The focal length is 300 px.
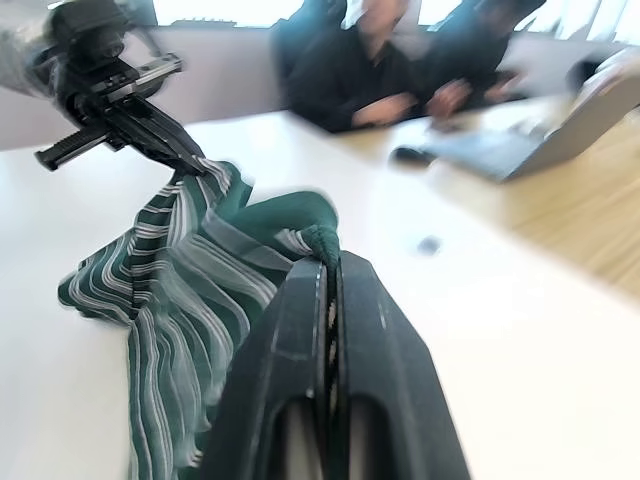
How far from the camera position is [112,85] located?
233 mm

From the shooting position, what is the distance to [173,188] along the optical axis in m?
0.237

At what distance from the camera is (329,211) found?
0.107 meters

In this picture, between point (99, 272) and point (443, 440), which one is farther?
point (99, 272)

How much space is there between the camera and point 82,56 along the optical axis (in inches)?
8.81

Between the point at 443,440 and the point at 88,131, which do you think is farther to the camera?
the point at 88,131

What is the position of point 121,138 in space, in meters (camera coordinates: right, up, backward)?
(-0.165, 0.093, -0.248)

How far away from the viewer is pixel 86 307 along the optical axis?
10.83 inches

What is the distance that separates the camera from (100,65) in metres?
0.234

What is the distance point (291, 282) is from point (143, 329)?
25.1 cm

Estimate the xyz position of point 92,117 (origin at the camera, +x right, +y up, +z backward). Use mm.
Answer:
(-188, 110, -246)

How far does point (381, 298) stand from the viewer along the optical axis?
7.0 cm

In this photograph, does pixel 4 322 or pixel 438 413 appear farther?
pixel 4 322

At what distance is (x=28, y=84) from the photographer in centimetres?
25.0

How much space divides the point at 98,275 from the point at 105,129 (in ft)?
0.392

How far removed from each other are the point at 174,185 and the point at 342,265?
0.672ft

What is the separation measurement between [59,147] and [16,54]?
84mm

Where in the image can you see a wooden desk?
[560, 191]
